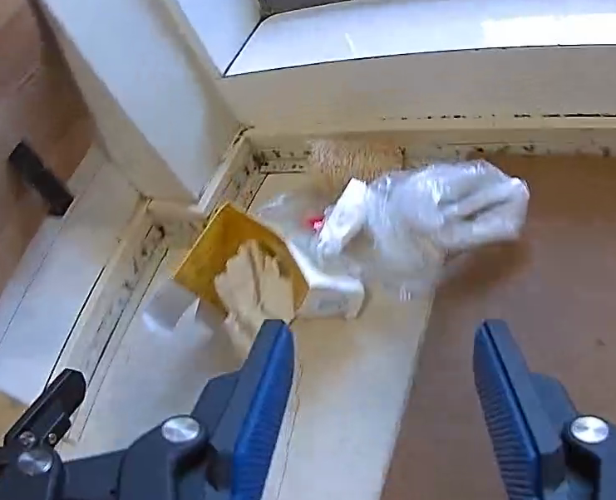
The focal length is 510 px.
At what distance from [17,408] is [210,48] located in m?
0.424

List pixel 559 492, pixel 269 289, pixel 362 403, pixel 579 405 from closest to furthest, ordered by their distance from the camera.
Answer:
1. pixel 559 492
2. pixel 579 405
3. pixel 362 403
4. pixel 269 289

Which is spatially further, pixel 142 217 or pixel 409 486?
pixel 142 217

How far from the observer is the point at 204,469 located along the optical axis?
0.278 ft

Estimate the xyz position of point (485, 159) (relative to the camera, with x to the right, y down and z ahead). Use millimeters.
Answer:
(158, -80, 431)

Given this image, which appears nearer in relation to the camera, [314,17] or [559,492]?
[559,492]

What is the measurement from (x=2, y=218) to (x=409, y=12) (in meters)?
0.407

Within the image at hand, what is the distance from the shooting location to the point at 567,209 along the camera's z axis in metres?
0.370

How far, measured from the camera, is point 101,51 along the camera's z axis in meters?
0.390

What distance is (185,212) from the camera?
0.524 m

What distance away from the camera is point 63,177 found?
43.7 cm

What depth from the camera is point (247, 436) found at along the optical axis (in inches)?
3.57

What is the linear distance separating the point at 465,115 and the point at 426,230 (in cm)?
13.3

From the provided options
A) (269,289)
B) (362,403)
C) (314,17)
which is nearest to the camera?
(362,403)

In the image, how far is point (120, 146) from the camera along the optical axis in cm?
48.0

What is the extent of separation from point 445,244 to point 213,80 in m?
0.299

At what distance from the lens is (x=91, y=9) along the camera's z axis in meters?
0.371

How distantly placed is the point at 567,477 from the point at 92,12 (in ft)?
1.458

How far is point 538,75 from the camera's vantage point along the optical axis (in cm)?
36.3

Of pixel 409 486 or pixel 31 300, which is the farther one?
pixel 31 300

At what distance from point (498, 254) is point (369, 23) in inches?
9.72

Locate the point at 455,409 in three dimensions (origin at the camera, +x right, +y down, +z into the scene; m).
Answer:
(0.097, 0.110, 0.325)

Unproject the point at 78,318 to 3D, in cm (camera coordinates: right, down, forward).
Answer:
(-24.3, 7.5, 49.7)
